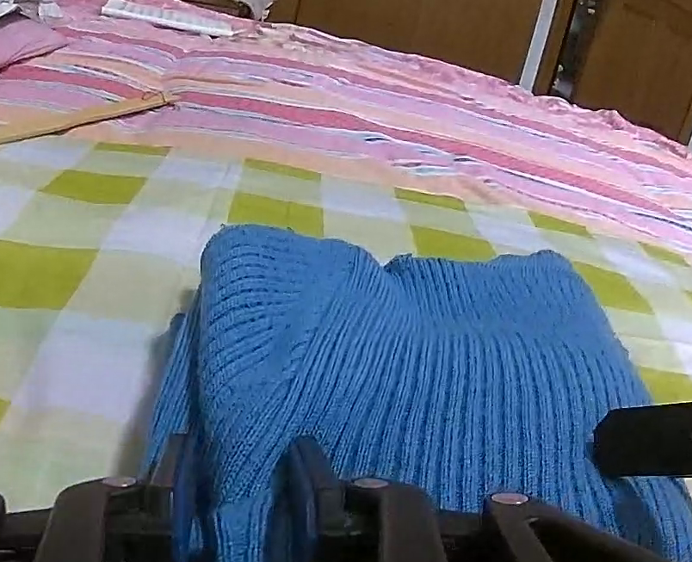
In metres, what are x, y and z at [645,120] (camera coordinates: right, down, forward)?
(1.439, -0.749, 2.747)

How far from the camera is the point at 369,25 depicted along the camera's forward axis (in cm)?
209.3

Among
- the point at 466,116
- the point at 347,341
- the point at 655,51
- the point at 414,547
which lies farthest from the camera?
the point at 655,51

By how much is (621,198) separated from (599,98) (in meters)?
2.244

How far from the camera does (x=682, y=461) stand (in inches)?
5.64

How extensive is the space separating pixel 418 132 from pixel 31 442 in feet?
1.859

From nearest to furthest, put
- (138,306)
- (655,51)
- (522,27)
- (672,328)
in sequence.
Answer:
(138,306) → (672,328) → (522,27) → (655,51)

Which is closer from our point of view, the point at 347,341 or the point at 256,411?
the point at 256,411

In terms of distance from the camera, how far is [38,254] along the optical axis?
27.9 centimetres

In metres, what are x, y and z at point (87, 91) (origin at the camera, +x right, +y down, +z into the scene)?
(-0.248, -0.190, 0.576)

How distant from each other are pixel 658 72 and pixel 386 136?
8.509 feet

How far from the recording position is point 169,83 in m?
0.651

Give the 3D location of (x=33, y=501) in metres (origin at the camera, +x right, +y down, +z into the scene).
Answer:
(-0.090, 0.065, 0.165)

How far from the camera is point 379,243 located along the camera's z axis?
1.256 ft

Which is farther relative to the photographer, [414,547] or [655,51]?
[655,51]

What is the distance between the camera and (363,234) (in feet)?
1.275

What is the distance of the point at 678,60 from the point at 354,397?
3120mm

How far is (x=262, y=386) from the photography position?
0.161 m

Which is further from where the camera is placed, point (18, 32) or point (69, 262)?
point (18, 32)

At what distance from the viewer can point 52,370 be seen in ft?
0.698

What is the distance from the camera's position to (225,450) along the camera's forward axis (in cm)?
14.2

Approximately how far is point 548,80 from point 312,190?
8.441 feet

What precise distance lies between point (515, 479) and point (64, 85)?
0.581m
